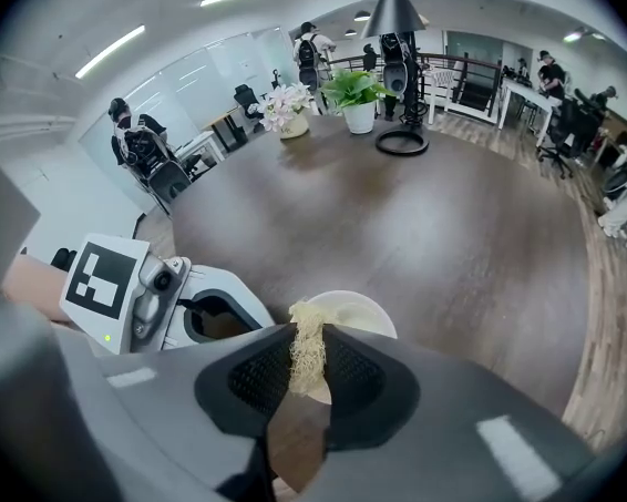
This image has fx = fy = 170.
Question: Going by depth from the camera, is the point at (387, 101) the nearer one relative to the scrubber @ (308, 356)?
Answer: No.

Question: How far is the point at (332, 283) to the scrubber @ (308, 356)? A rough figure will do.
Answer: 14 centimetres.

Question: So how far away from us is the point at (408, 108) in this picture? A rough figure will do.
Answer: 36 centimetres.

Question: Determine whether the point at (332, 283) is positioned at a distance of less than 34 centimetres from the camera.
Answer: Yes.

